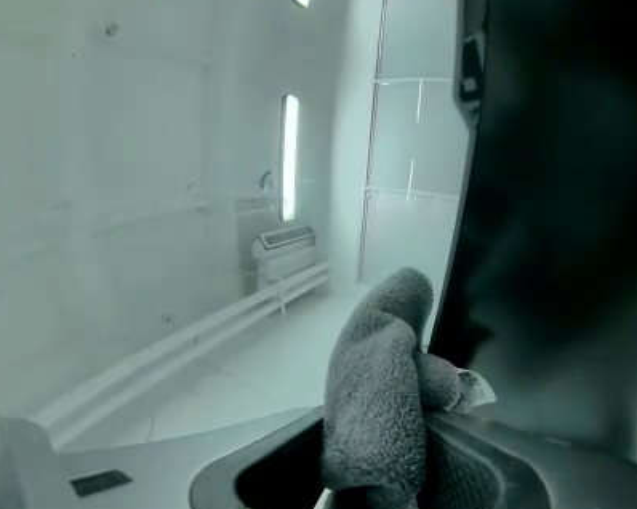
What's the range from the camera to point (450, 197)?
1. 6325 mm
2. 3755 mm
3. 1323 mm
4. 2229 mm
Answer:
4. 2229 mm
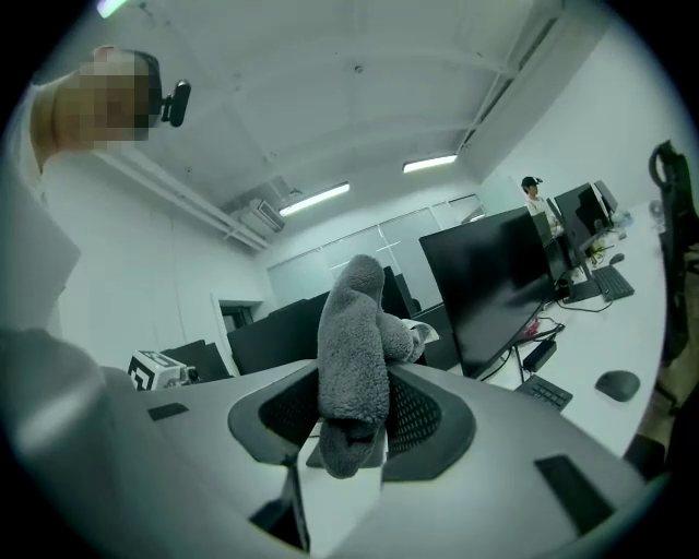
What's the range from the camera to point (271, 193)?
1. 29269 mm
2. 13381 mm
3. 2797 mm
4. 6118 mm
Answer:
3. 2797 mm
